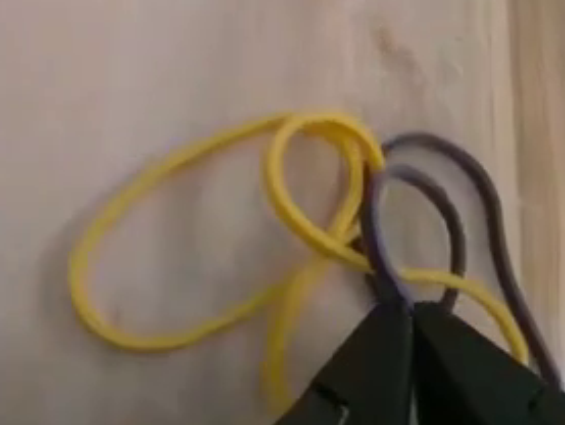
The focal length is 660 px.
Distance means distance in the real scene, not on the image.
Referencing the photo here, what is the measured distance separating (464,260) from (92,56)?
77 millimetres

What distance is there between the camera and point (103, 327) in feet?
0.331

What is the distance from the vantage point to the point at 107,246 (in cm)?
10.5

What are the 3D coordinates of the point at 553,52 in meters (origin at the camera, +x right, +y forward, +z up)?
(0.068, 0.160, 0.040)

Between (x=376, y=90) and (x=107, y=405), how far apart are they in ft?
0.253

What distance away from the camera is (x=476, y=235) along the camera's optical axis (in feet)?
0.439

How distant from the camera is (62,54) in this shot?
0.112m

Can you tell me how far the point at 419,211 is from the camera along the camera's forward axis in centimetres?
13.0

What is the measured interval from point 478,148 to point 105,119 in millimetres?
76

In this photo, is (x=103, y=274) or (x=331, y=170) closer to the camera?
(x=103, y=274)

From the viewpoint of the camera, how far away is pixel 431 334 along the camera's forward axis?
9.1 centimetres

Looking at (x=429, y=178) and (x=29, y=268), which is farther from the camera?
(x=429, y=178)

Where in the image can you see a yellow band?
(213, 248)

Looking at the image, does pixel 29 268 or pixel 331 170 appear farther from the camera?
pixel 331 170

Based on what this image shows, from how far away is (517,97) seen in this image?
15.0 cm

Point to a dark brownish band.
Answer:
(449,227)

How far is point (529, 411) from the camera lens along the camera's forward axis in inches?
2.63

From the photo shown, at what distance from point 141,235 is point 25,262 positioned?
1.7 centimetres

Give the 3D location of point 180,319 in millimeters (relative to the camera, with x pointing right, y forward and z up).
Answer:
(-16, 106, -17)
